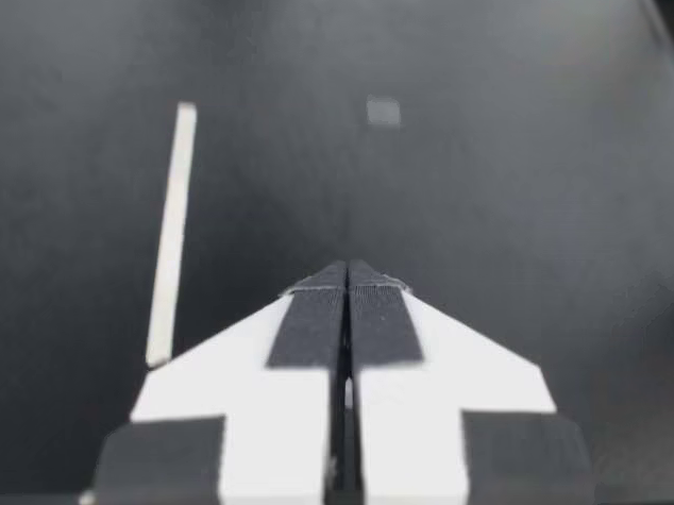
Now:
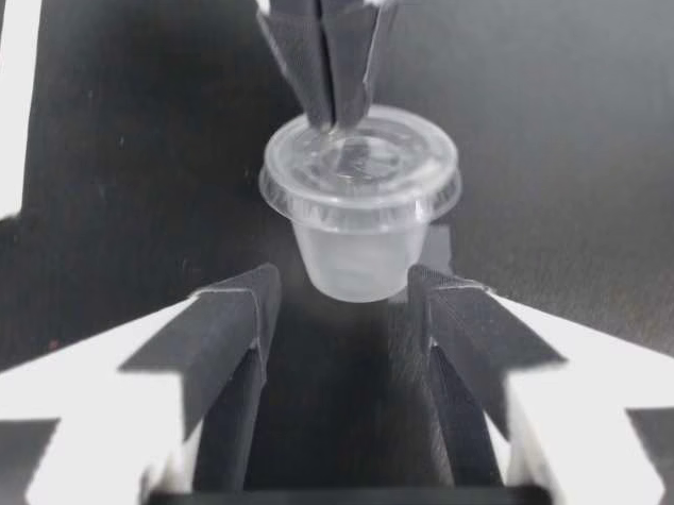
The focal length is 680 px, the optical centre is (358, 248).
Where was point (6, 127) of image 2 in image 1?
[164, 310]
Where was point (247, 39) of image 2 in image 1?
[304, 258]
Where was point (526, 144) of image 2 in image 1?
[475, 319]
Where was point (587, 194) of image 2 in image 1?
[515, 350]
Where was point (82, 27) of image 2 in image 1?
[208, 251]
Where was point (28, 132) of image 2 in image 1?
[176, 313]
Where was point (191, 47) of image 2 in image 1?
[271, 262]
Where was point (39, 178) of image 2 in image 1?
[183, 339]
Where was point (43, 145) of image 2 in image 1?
[185, 320]
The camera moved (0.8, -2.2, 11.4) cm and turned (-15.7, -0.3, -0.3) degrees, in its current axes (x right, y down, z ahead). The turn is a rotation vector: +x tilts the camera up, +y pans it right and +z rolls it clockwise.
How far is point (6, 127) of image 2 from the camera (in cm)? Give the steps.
Match in image 1: (164, 310)
Lens distortion: small
Corrected for the turn = (164, 310) rotated by (15.7, 0.3, 0.3) degrees = (166, 121)
Disparity in x = 166 − 6 = 160 px
Pixels from centre = 166 − 358 = -192 px
Depth = (focal length × move right − pixels from centre × move ahead) / disparity = (680 × 0.8 − (-192) × 11.4) / 160 = (544 − (-2188.8)) / 160 = 2732.8 / 160 = 17.1 cm
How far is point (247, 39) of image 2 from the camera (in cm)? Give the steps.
Match in image 1: (304, 258)
Lens distortion: small
Corrected for the turn = (304, 258) rotated by (15.7, 0.3, 0.3) degrees = (306, 67)
Disparity in x = 306 − 247 = 59 px
Pixels from centre = 306 − 358 = -52 px
Depth = (focal length × move right − pixels from centre × move ahead) / disparity = (680 × 0.8 − (-52) × 11.4) / 59 = (544 − (-592.8)) / 59 = 1136.8 / 59 = 19.3 cm
